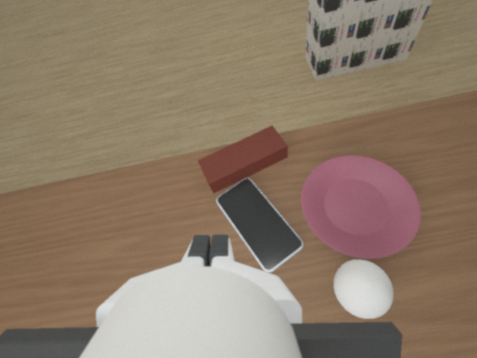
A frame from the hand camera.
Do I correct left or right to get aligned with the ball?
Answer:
Right.
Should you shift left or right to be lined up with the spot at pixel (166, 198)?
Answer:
Left.
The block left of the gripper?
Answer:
Nope.
